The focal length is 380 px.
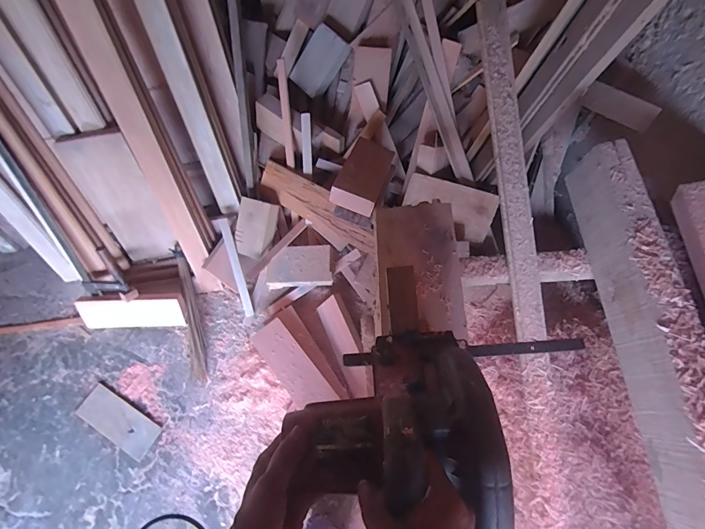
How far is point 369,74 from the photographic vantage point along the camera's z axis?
4.058 ft

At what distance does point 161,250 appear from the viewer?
1.307 meters

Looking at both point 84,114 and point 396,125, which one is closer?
point 84,114

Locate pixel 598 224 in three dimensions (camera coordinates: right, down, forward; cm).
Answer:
(47.5, -7.8, 73.0)

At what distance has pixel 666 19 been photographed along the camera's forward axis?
2.785ft

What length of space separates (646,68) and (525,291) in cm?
66.1

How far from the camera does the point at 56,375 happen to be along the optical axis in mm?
1273

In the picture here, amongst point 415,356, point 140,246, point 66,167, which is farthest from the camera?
point 140,246

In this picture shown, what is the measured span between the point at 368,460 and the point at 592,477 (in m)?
0.797

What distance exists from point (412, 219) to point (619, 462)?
806 millimetres

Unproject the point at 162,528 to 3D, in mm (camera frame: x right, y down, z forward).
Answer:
(-566, 786, 1126)

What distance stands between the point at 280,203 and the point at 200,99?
38.4 cm

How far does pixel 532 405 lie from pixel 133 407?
1.210 meters

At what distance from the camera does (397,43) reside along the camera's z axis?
127.2 cm

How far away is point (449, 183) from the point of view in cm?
115.6

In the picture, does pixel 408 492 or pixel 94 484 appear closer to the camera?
pixel 408 492

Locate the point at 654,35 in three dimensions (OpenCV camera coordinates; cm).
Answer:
(70.6, -53.4, 88.4)

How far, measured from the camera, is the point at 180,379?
4.166 ft

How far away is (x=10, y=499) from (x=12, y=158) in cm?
101.4

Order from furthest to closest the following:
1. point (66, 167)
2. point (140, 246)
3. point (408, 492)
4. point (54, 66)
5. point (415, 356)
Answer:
1. point (140, 246)
2. point (66, 167)
3. point (54, 66)
4. point (415, 356)
5. point (408, 492)

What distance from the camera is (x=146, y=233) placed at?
129.9 centimetres

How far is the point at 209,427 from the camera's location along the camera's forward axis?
1210 mm

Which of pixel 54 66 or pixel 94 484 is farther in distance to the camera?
pixel 94 484
